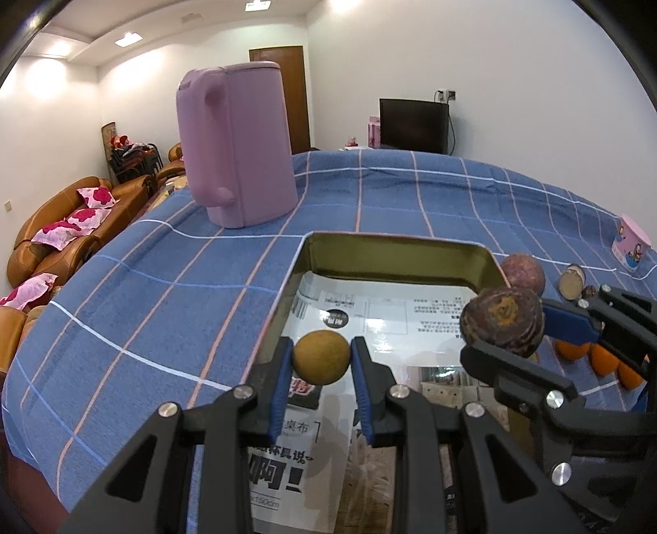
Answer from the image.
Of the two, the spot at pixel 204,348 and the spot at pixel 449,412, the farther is the spot at pixel 204,348.
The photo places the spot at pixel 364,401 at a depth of 7.9 centimetres.
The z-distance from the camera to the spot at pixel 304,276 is 20.7 centimetres.
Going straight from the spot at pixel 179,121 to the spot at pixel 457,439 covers 30.2 centimetres.
